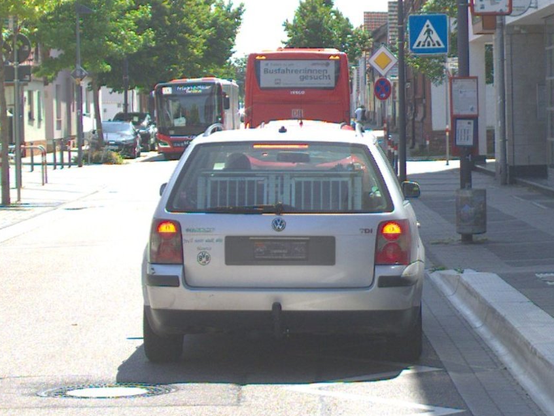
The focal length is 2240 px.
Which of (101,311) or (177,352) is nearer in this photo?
(177,352)

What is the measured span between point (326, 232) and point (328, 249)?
0.46 ft

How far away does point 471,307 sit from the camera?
60.3 feet

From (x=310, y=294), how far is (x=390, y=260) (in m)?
0.50

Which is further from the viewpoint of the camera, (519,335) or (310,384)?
(519,335)

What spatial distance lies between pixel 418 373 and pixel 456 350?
154 centimetres

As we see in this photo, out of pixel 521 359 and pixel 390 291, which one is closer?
pixel 390 291

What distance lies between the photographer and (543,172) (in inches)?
1765

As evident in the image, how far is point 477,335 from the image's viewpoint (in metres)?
15.9

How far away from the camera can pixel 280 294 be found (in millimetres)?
12895

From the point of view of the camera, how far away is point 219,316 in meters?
12.9

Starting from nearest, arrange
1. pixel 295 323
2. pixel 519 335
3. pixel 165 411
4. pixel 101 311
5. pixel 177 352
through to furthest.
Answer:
1. pixel 165 411
2. pixel 295 323
3. pixel 177 352
4. pixel 519 335
5. pixel 101 311

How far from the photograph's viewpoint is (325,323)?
12834mm

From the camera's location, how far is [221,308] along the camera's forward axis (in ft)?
42.1

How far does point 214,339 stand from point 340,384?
4.37 feet

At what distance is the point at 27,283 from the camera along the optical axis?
21.3 m

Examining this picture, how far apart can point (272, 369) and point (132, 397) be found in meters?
1.51

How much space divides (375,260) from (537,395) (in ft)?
3.99

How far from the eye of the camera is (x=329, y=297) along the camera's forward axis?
504 inches

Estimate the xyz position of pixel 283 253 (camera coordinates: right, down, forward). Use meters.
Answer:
(0.04, 0.26, 12.88)

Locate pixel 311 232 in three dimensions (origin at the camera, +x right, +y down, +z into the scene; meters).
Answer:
(0.20, 0.14, 12.87)

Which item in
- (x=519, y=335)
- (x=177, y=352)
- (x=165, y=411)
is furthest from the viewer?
(x=519, y=335)

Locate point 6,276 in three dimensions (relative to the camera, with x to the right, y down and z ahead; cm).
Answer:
(-267, 67, 2227)
